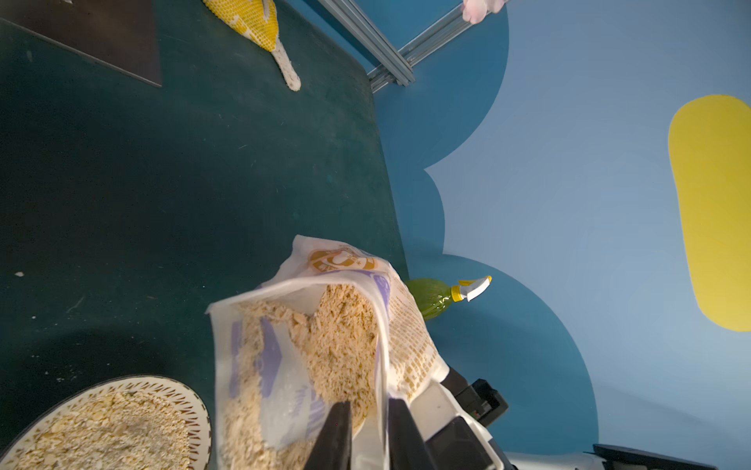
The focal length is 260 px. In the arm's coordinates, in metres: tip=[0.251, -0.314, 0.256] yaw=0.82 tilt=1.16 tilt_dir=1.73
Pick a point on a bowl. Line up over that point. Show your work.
Bowl: pixel (162, 384)
Going straight down, the gripper lands at: (169, 379)
Error right in the image ≈ -0.002 m
Error up in the image ≈ -0.003 m
Image right, in the arm's axes = (cos(yaw), sin(yaw)) = (cos(0.82), sin(0.82)) = (0.682, 0.731)
Image up, in the arm's axes = (-sin(yaw), cos(yaw)) = (-0.731, 0.682)
Move = error right * image right + error up * image up = -0.002 * (0.682, 0.731) + (-0.003) * (-0.731, 0.682) = (0.001, -0.004) m
New position = tip + move = (0.251, -0.314) + (0.001, -0.004) = (0.252, -0.318) m
Distance to move = sqrt(0.001^2 + (-0.004)^2) = 0.004 m
Already lined up (within 0.02 m)? 0.004 < 0.02, so yes
